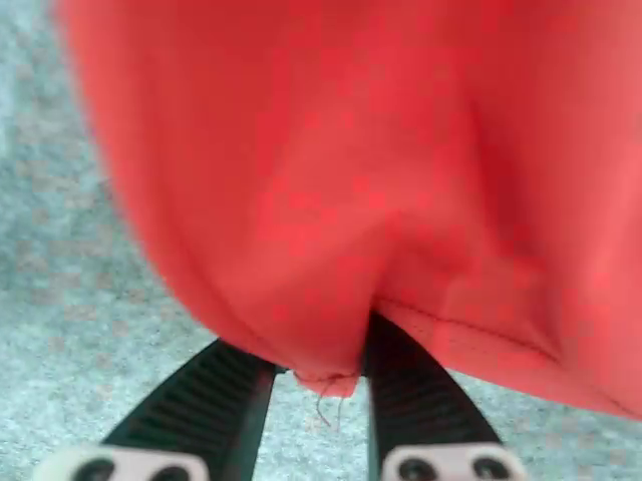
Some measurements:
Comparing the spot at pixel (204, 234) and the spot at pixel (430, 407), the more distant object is the spot at pixel (204, 234).
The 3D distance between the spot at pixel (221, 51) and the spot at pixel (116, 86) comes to 2.2 cm.
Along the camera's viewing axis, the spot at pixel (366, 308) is 12.0 cm out.
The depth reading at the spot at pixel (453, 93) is 10.1 cm.
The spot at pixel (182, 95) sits 9.4 cm from the camera.
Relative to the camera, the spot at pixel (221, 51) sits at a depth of 9.1 cm.
